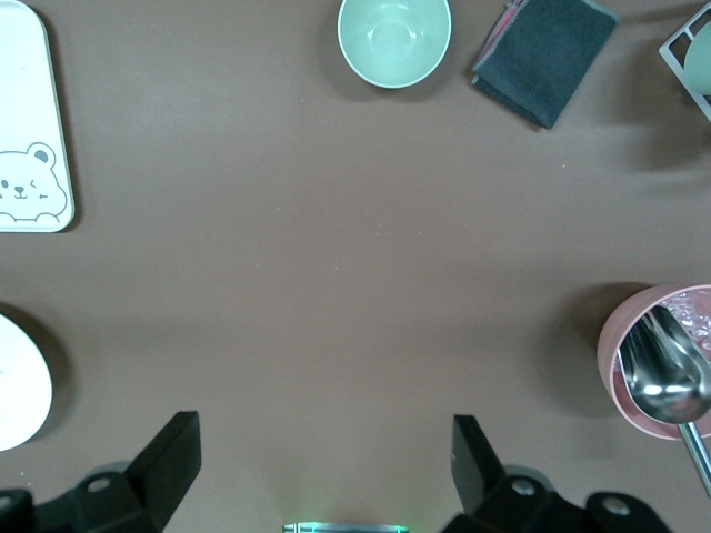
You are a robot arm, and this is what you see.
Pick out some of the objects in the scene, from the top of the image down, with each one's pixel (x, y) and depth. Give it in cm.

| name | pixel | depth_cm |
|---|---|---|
| mint green bowl | [388, 43] | 49.2 |
| white rack | [674, 50] | 49.8 |
| dark green cloth | [536, 64] | 48.8 |
| white bear tray | [36, 194] | 54.8 |
| pink cup | [624, 317] | 52.1 |
| metal spoon | [667, 375] | 52.2 |
| white round plate | [26, 385] | 59.9 |

